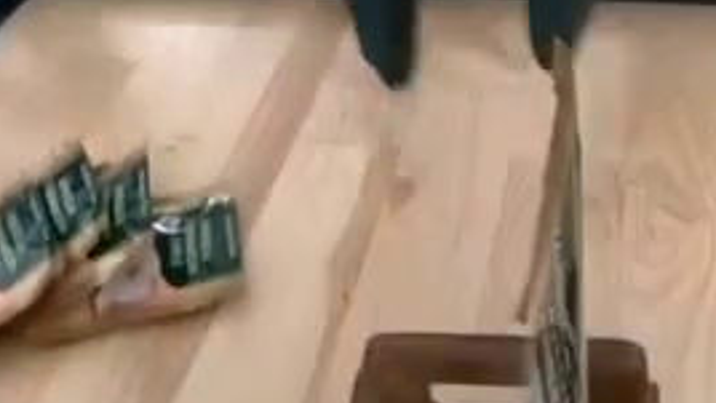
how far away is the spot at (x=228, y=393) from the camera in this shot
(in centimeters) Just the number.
28.8
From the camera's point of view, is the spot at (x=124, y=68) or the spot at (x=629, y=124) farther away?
spot at (x=124, y=68)
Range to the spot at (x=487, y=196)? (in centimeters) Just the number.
34.2
